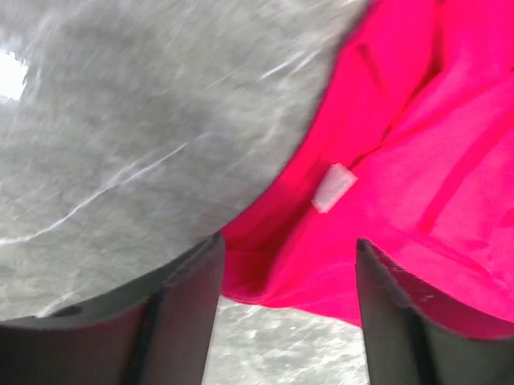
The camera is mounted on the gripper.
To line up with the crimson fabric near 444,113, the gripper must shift right.
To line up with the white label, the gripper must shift right.
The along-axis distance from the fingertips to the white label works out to 6.1 centimeters.
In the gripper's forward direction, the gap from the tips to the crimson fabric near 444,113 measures 11.3 centimeters.
